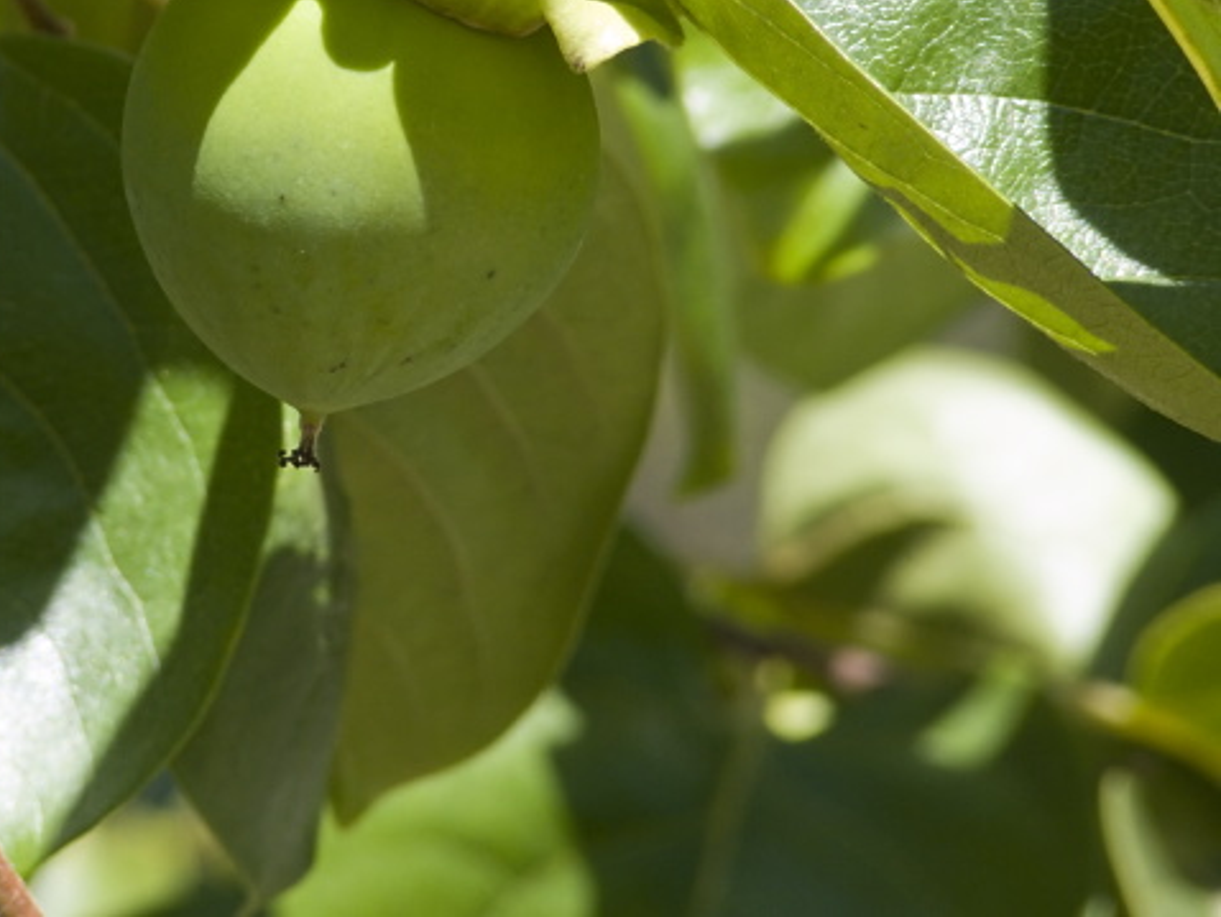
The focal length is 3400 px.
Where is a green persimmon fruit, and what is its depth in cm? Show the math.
Position in the image: (348, 182)
Opposite edges: (128, 100), (573, 254)
Span in pixels = √((573 − 128)² + (254 − 100)²) = 471 px
Physical span ≈ 4.6 cm
Depth = focal length × physical span / span in pixels = 3400 × 4.6 / 471 = 33.2 cm
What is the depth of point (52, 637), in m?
0.400
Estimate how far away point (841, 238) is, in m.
0.504
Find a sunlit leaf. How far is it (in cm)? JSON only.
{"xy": [16, 448], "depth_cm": 41.1}
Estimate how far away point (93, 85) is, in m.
0.428
